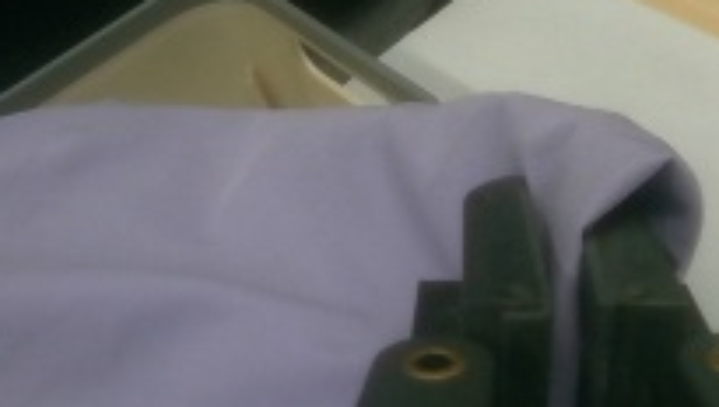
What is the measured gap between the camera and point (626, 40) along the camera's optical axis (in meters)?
0.373

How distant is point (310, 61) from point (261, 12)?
31mm

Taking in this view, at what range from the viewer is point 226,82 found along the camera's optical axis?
0.390 metres

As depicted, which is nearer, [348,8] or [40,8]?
[40,8]

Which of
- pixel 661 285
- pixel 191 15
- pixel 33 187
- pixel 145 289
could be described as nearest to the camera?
pixel 661 285

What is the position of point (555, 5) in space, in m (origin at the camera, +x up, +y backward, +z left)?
(0.109, -0.406, -0.108)

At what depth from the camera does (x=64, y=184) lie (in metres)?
0.211

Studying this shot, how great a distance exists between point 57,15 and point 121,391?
1028 mm

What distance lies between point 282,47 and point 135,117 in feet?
0.475

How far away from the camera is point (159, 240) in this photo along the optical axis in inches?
7.83

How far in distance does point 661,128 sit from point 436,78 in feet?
0.400

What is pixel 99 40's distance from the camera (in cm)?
35.4

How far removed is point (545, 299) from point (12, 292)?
0.155m

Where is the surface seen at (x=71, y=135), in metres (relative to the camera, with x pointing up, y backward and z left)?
(0.019, -0.221, 0.077)

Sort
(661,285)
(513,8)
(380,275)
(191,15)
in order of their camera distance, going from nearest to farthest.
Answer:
(661,285) → (380,275) → (191,15) → (513,8)

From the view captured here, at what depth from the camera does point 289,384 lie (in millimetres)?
171

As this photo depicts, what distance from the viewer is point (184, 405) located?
0.586 ft

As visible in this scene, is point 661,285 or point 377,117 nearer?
point 661,285

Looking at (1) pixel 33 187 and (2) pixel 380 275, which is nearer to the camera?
(2) pixel 380 275

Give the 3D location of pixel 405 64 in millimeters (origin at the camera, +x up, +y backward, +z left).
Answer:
(76, -416, -26)

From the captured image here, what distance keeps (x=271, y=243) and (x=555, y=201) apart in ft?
0.343

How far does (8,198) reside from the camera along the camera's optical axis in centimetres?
21.0

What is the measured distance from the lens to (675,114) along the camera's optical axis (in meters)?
0.334
